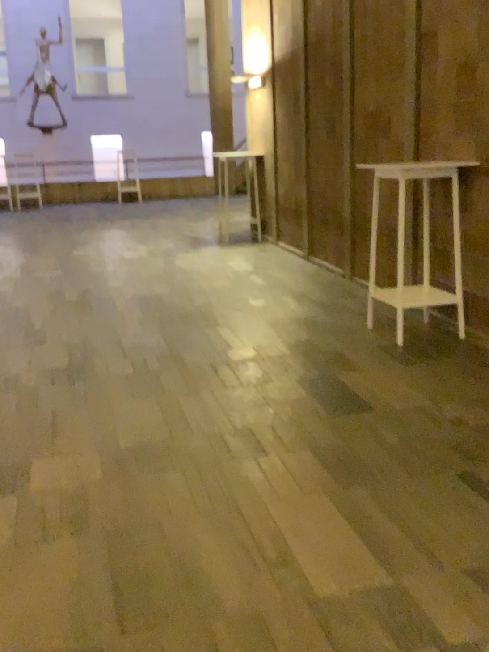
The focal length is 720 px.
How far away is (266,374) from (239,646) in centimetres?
226

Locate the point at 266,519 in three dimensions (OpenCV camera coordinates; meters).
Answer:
(0.08, 0.71, 2.71)

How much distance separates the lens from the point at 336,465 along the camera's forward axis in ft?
10.2

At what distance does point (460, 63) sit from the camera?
454 cm

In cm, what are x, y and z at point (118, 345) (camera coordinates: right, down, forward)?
(-85, 13, 488)

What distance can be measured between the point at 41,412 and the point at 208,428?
94 cm

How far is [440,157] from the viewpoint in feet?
16.0

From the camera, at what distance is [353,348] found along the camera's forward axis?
4697 millimetres

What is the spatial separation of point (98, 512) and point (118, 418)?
3.02ft

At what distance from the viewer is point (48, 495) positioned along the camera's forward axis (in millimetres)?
2934

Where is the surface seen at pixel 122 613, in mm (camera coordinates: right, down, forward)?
(-368, 861, 2230)

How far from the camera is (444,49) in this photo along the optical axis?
4.66m

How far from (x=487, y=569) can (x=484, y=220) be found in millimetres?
2775

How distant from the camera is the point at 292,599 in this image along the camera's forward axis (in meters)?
2.27

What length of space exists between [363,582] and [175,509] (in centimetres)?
80

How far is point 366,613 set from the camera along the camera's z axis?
219 cm

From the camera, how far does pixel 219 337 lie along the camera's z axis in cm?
496
